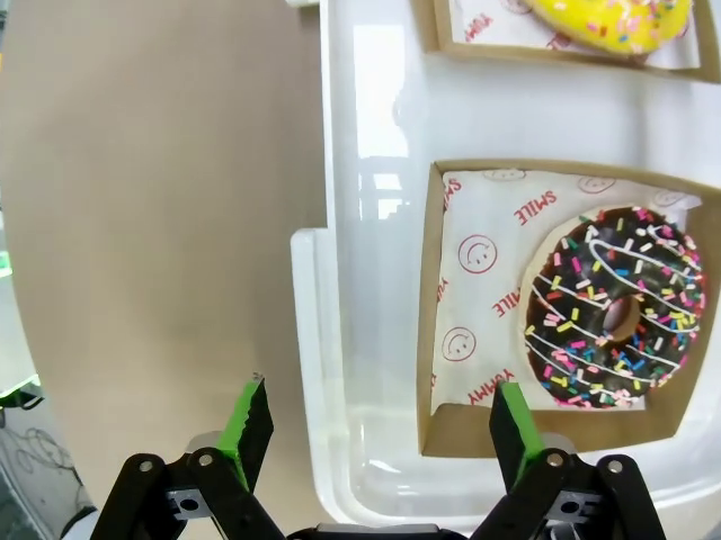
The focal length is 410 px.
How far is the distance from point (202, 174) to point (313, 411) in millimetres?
129

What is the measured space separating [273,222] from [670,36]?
208mm

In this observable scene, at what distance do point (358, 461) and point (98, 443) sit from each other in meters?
0.213

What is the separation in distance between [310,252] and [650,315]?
5.82 inches

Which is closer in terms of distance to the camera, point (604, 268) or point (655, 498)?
point (604, 268)

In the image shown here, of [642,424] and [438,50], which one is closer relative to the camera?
[438,50]

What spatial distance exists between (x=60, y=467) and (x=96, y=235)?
2.354 meters

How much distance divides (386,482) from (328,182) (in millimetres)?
169

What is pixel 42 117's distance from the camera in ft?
0.622

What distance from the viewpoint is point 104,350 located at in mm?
228

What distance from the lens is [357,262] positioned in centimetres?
18.8

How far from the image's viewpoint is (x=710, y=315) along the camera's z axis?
14.3cm

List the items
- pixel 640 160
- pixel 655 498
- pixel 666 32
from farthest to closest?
pixel 655 498
pixel 640 160
pixel 666 32

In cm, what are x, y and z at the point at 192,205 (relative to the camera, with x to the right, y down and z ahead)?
(-8.9, -3.8, 19.4)

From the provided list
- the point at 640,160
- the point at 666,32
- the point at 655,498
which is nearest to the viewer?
the point at 666,32

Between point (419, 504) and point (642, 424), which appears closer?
point (642, 424)

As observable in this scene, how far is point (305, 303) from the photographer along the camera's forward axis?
0.567 ft

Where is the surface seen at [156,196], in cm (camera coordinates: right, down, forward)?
(-11.2, -4.4, 19.5)

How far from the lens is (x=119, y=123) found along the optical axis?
187 millimetres

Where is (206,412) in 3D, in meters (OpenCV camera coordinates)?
(-0.098, 0.082, 0.229)

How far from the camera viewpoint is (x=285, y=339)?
208 mm

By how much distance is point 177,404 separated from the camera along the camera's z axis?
23.0 centimetres

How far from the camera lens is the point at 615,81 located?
14.9 cm
